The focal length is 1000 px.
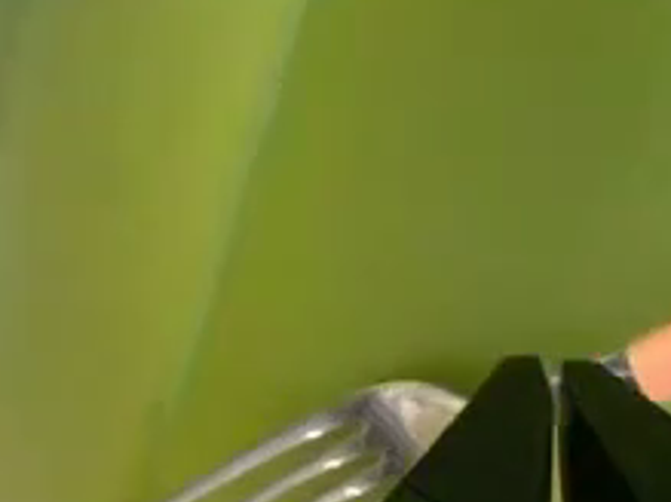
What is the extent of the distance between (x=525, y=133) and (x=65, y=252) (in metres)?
0.064

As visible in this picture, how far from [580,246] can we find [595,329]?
0.53 inches

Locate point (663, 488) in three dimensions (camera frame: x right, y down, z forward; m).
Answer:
(0.024, 0.018, 0.071)

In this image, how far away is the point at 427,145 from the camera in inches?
5.71

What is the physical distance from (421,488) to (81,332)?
84mm

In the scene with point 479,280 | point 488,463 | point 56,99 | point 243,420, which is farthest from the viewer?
point 243,420

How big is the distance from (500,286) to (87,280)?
0.195 ft

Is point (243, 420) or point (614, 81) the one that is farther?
point (243, 420)

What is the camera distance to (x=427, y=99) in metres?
0.142

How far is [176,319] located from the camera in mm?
164

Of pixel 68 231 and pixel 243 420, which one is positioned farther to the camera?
pixel 243 420

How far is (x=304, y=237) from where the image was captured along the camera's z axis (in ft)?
0.516

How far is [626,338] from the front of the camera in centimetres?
14.4

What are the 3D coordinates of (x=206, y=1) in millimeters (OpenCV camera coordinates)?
(-16, -32, 128)

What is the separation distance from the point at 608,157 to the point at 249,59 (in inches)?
2.05

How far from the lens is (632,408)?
0.287ft

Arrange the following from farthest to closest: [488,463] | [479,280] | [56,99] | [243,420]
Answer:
[243,420] → [479,280] → [56,99] → [488,463]

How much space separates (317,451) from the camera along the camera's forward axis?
0.170 metres

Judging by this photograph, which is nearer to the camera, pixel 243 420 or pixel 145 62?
pixel 145 62

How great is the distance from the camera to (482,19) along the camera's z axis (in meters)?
0.135

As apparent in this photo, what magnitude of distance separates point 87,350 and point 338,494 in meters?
0.049

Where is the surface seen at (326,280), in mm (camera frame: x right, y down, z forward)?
(-1, 5, 160)

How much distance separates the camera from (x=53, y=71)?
0.116m
